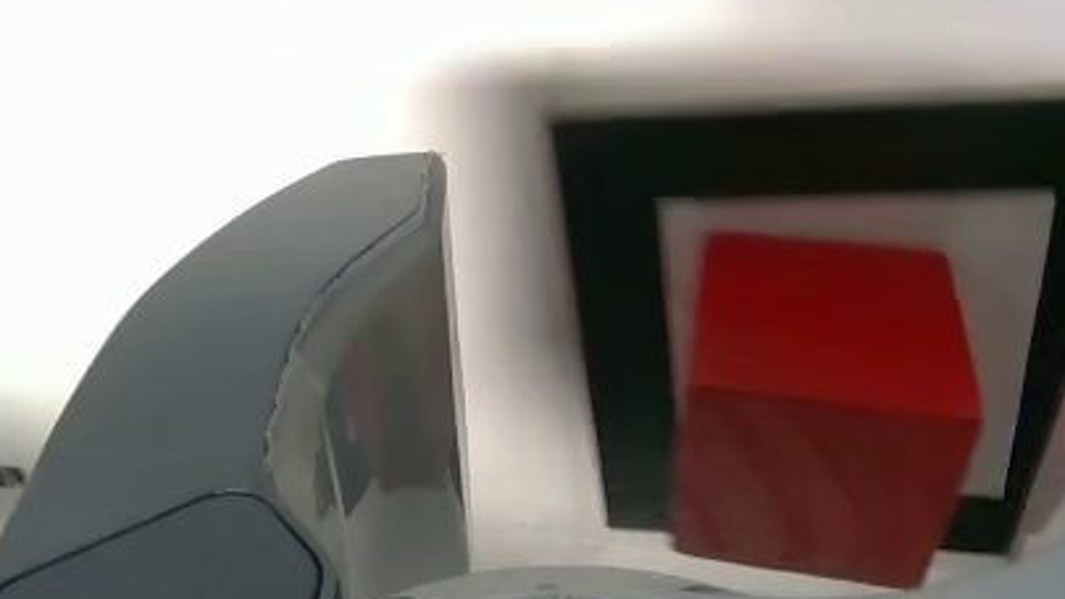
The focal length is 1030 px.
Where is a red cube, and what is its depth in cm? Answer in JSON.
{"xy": [829, 421], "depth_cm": 14.9}
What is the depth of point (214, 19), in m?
0.180
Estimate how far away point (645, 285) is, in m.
0.191
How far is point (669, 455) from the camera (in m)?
0.216
